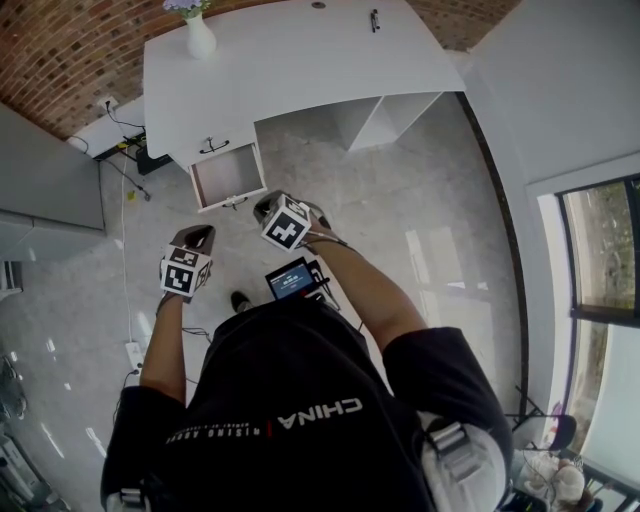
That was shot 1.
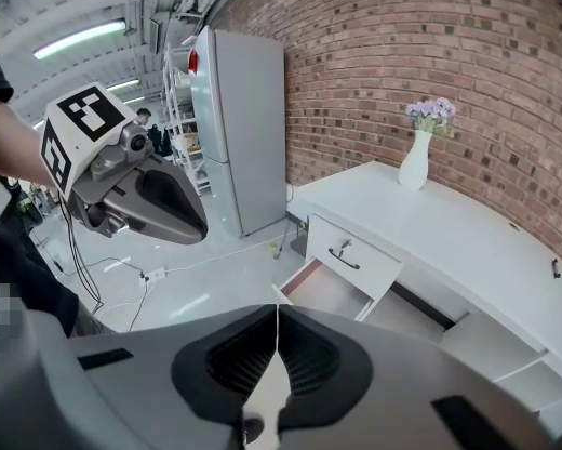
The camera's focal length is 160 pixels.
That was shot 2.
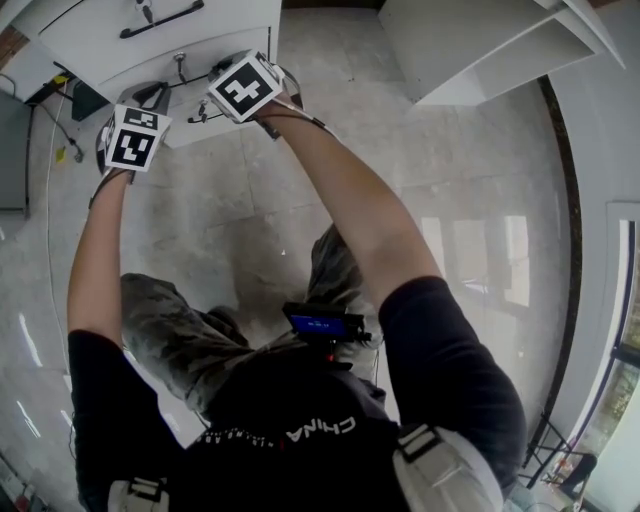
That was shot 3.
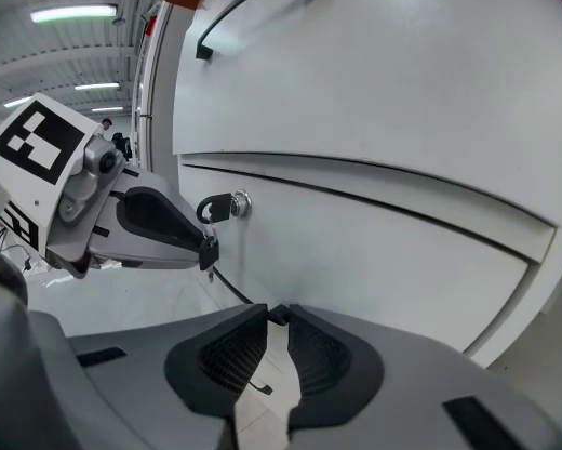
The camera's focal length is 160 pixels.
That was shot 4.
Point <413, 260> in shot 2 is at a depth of 0.30 m.
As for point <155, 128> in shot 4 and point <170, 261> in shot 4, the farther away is point <155, 128> in shot 4.
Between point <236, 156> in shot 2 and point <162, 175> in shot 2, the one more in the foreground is point <162, 175> in shot 2.
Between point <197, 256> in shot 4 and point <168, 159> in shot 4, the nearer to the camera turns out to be point <197, 256> in shot 4.
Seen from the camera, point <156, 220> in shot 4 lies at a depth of 0.15 m.
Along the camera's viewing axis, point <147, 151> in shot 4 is 0.67 m out.
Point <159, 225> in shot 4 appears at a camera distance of 0.15 m.
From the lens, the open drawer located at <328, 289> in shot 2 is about 0.69 m away.
